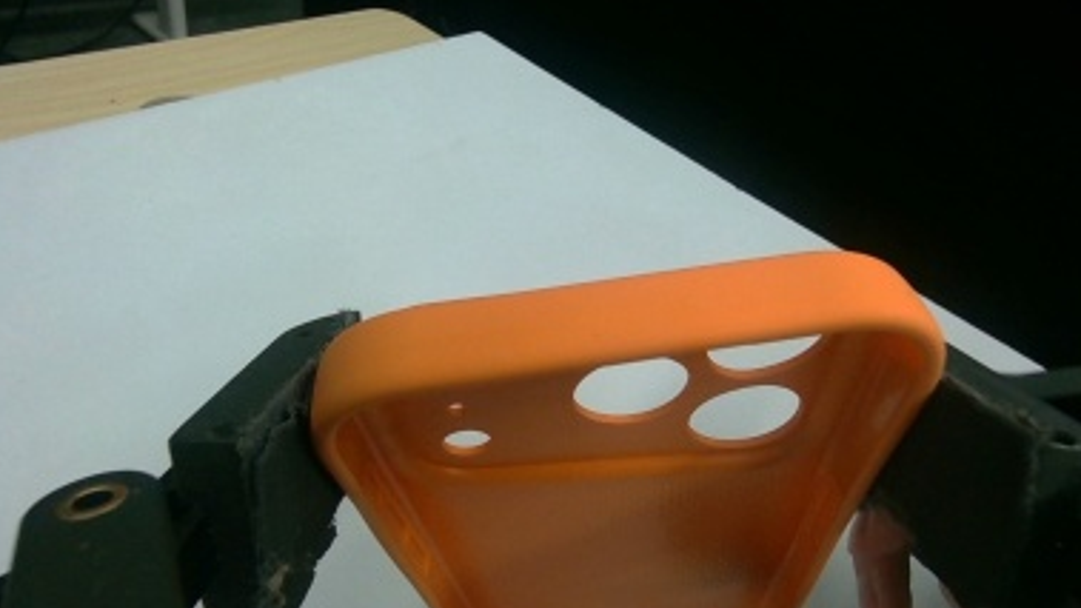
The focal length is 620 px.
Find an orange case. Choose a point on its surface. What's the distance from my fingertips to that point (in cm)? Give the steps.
Where the fingertips would meet: at (600, 352), depth ≈ 11.4 cm
Orange case: at (600, 532), depth ≈ 10.6 cm
Ahead = object depth − fingertip depth = 10.6 − 11.4 = -0.8 cm
Right of the fingertips ≈ -0.1 cm
Down from the fingertips ≈ 3.0 cm
Total distance = √(ahead² + right² + down²) = √((-0.8)² + (-0.1)² + 3.0²) = 3.1 cm
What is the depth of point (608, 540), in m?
0.109
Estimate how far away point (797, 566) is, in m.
0.116
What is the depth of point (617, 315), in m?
0.067
